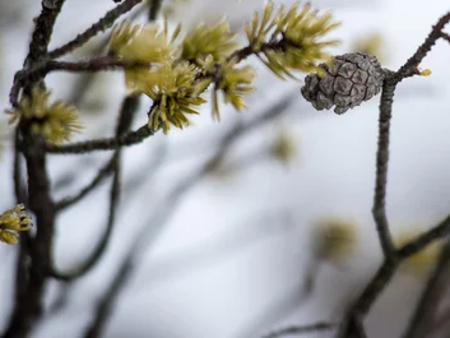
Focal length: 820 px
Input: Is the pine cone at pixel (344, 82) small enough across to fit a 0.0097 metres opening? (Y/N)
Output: N
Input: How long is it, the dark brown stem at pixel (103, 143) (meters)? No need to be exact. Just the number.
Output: 0.05
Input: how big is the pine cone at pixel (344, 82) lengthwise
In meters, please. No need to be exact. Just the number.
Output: 0.04
